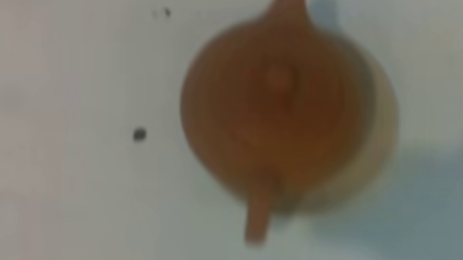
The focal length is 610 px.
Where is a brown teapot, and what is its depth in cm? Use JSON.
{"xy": [273, 115], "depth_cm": 27.3}
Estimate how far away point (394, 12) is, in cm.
34.7
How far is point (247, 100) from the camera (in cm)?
27.4
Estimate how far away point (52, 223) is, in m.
0.325
